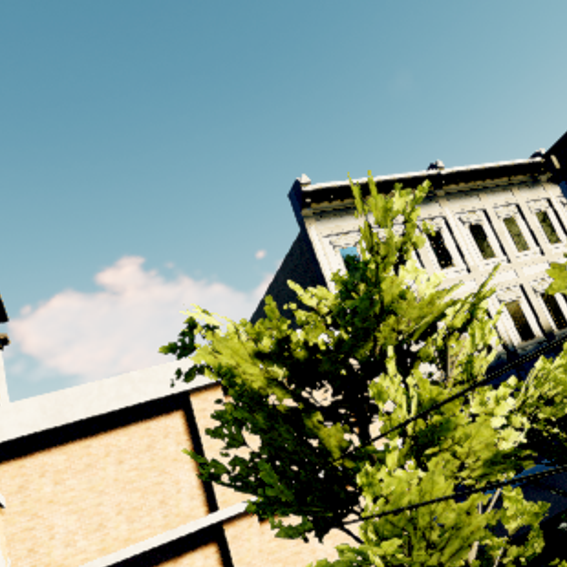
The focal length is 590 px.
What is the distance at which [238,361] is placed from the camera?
6.51 m

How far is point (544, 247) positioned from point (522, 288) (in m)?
2.08

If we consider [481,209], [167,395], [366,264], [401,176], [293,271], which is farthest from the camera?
[293,271]

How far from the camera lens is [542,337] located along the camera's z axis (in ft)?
59.4

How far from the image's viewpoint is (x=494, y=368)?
1708cm

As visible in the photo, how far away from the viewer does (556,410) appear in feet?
23.7

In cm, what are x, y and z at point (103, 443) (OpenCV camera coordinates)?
(-353, 322, 1317)

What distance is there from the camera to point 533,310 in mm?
18440

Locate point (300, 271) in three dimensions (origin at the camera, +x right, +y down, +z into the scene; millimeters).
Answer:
(748, -472, 21088)

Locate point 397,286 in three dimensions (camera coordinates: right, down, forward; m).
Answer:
(1.24, 0.02, 6.13)

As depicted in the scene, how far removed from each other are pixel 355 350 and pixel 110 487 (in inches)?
323

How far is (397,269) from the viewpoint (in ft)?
22.0

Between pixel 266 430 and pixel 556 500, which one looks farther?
pixel 556 500

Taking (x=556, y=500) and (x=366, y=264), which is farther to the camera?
(x=556, y=500)

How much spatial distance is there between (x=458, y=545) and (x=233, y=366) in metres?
2.93

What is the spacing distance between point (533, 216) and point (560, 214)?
1.20 meters

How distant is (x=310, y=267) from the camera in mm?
20247

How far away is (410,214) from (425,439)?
2464 millimetres

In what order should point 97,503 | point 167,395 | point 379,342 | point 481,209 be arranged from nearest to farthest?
1. point 379,342
2. point 97,503
3. point 167,395
4. point 481,209

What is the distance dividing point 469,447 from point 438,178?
14.3 metres

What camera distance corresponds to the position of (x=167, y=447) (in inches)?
528

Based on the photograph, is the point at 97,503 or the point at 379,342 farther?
the point at 97,503

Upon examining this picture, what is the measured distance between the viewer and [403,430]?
648cm
